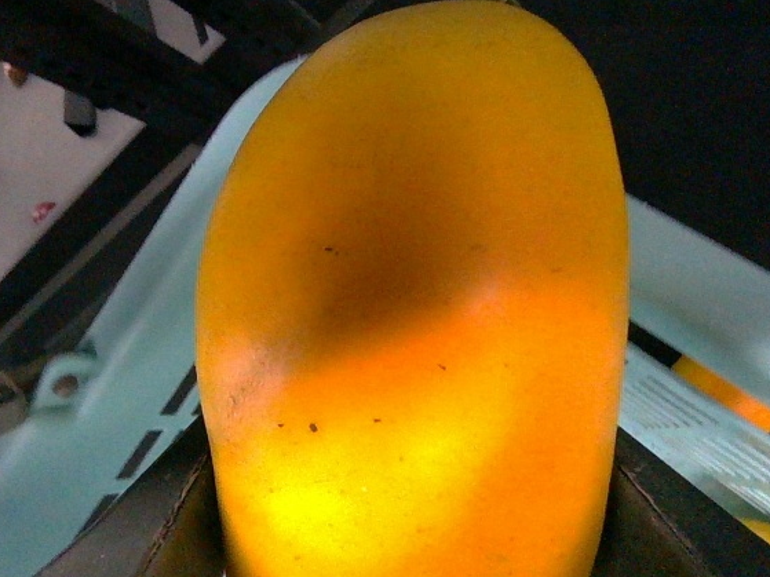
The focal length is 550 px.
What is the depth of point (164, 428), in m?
0.199
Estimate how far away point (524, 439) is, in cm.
6.4
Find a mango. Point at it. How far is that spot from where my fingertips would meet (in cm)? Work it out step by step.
Where the fingertips would meet: pixel (398, 413), depth ≈ 10.0 cm
Mango: pixel (411, 327), depth ≈ 6.3 cm
Ahead = object depth − fingertip depth = 6.3 − 10.0 = -3.7 cm
Right of the fingertips ≈ -0.2 cm
Down from the fingertips ≈ -1.8 cm
Straight-line distance = √(ahead² + right² + down²) = √((-3.7)² + (-0.2)² + (-1.8)²) = 4.1 cm
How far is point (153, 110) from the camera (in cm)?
63.3
